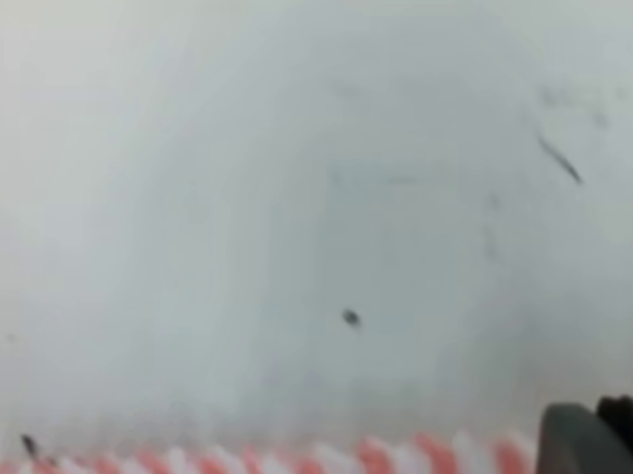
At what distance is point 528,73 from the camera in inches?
7.91

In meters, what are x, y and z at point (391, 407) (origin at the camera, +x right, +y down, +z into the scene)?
(0.017, 0.040, 0.193)

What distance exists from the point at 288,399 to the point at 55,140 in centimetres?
10.9

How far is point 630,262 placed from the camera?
0.601 ft

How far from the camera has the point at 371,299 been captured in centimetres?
20.1

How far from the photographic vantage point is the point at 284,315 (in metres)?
0.208

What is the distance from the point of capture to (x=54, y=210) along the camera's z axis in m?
0.243

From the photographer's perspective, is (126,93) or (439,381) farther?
(126,93)

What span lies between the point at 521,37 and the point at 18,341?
0.519 feet

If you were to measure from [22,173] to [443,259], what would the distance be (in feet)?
0.434

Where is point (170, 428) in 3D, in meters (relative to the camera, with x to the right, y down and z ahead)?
(-0.038, 0.050, 0.212)

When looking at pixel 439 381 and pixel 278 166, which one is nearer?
pixel 439 381

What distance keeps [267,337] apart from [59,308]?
67 millimetres

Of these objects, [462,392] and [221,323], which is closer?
[462,392]

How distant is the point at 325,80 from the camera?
22.0cm

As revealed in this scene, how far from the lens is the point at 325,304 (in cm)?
20.5

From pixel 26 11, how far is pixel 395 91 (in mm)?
126

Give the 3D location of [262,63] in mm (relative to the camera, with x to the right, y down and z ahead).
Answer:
(-15, -46, 228)

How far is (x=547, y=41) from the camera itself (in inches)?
7.91

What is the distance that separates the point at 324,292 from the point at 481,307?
0.038m

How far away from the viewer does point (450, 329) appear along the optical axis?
0.193 m
